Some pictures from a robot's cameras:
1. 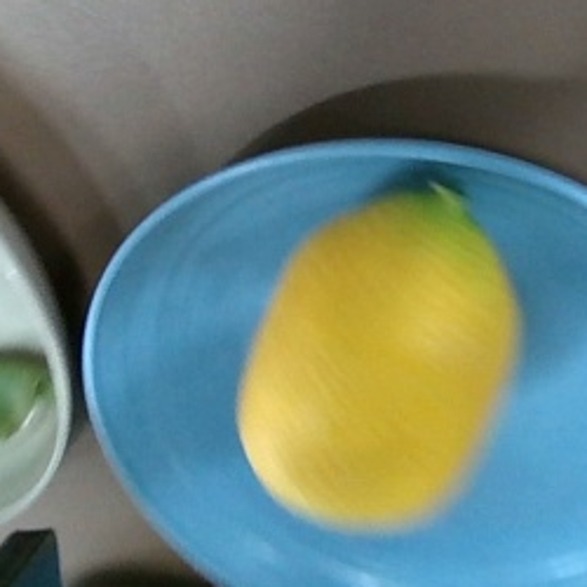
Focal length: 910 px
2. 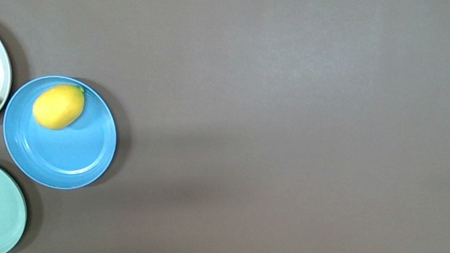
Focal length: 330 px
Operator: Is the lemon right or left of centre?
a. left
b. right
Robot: a. left
